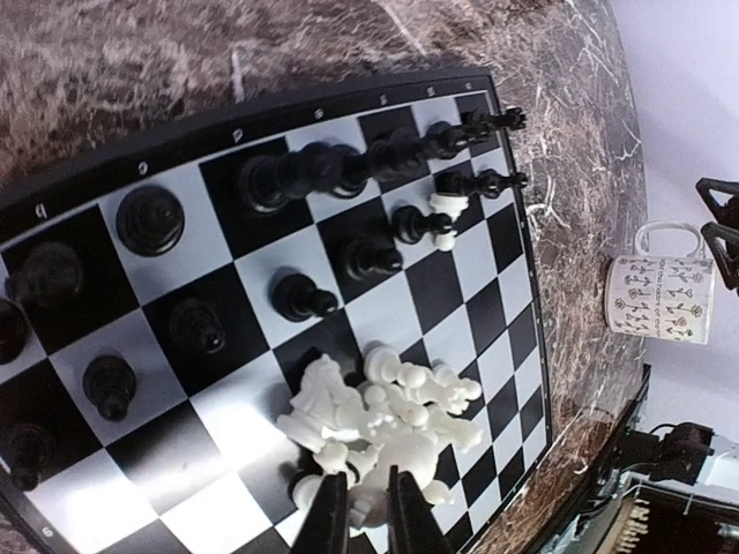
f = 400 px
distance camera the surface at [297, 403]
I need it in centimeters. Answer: ~12.8 cm
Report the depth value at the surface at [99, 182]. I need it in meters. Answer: ~0.091 m
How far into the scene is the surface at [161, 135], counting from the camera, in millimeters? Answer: ~99 mm
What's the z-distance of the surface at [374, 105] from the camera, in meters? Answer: ~0.146 m
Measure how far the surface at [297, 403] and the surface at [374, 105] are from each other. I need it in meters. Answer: ~0.114 m
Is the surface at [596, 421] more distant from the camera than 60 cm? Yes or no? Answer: No
